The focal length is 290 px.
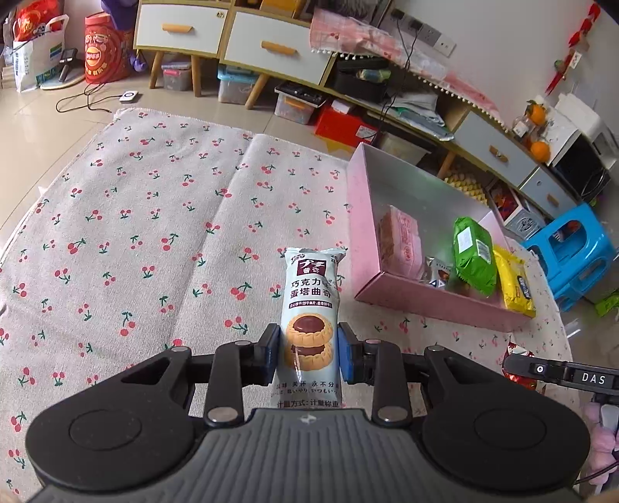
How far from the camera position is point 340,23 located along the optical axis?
715 mm

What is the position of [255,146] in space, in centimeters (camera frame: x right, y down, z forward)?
(-6.2, -13.9, 32.2)

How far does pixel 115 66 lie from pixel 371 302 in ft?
4.465

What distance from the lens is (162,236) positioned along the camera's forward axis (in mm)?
219

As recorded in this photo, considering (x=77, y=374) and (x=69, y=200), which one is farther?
(x=69, y=200)

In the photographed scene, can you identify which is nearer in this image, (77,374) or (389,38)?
(77,374)

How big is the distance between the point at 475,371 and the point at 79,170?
1.153 ft

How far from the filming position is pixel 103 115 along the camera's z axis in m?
0.734

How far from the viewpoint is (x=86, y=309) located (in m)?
0.163

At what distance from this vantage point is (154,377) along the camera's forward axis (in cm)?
7.8

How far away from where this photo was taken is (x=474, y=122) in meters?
0.874

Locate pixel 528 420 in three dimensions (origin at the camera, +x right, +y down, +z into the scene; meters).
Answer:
(0.053, 0.038, 0.046)

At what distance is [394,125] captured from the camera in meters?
0.964

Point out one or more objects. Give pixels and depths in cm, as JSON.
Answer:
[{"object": "cookie pack", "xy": [311, 325], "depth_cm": 13.6}]

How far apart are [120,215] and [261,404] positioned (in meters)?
0.196

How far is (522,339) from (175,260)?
0.430m

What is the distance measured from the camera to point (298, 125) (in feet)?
3.365

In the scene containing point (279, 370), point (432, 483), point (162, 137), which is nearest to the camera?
point (432, 483)
